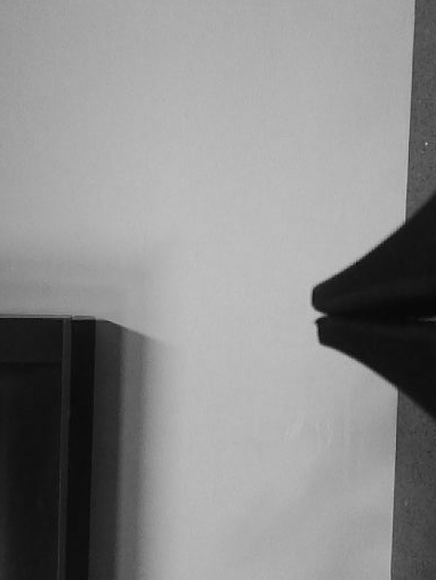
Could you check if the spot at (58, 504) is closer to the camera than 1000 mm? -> yes
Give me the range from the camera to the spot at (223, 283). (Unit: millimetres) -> 547
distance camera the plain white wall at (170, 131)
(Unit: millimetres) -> 539
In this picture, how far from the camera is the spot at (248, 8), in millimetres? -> 558
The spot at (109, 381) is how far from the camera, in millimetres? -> 521
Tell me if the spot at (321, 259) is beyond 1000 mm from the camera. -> no
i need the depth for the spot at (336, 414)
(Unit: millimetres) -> 571
